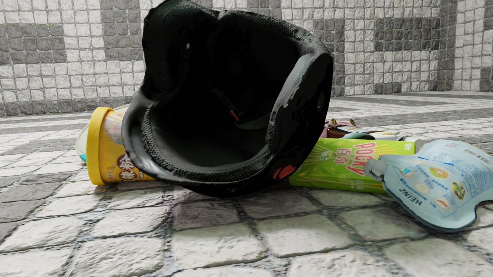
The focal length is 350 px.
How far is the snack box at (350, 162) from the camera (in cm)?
48.0
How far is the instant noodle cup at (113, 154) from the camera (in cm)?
54.3
